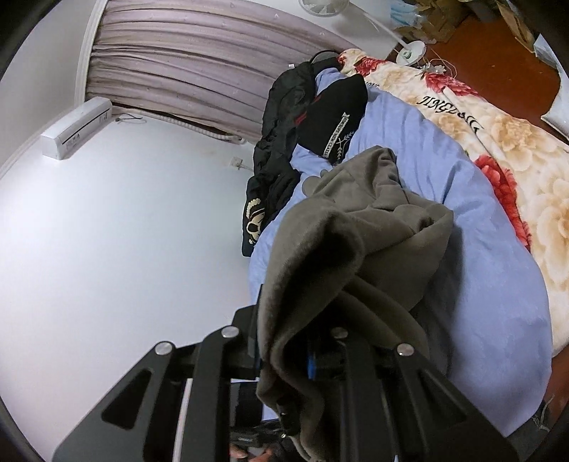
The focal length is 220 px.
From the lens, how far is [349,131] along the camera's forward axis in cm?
58.7

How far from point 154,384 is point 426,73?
0.80 m

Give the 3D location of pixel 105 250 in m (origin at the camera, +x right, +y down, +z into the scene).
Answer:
(-0.888, 0.076, 0.808)

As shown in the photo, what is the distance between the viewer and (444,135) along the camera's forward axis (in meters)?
0.31

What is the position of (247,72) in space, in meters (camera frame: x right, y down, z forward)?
(-0.284, -1.243, 1.312)

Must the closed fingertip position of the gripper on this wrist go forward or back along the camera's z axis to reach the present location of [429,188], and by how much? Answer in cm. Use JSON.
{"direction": "forward", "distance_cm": 15.9}

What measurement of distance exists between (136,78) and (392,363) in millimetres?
2189

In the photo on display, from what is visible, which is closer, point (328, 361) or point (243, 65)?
point (328, 361)

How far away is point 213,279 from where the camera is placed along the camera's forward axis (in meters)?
1.06

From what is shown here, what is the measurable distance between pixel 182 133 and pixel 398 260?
193.7 cm

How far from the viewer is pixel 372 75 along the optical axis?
2.350ft

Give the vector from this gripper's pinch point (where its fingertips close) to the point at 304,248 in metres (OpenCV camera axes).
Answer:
(0.005, -0.032, -0.061)

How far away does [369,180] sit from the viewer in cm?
40.3

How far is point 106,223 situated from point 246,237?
2.580 ft

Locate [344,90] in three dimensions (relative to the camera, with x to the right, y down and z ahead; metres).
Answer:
(0.182, -0.444, 0.547)

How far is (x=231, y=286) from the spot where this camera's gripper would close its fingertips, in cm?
102.4

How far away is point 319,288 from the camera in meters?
0.08

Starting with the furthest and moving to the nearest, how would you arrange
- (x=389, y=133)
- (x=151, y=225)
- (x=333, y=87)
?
1. (x=151, y=225)
2. (x=333, y=87)
3. (x=389, y=133)

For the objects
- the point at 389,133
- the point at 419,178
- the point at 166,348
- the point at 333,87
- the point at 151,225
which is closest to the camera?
the point at 166,348

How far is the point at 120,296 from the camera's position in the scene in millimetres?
749

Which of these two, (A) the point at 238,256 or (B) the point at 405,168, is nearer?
(B) the point at 405,168

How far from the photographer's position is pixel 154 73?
117.1 centimetres

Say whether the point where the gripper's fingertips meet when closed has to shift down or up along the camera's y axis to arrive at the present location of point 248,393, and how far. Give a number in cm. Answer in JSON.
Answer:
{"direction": "down", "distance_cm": 18.7}

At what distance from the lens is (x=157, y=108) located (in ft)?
4.70

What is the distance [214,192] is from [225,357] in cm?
144.6

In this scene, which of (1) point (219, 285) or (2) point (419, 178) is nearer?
(2) point (419, 178)

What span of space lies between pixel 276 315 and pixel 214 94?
1.88 metres
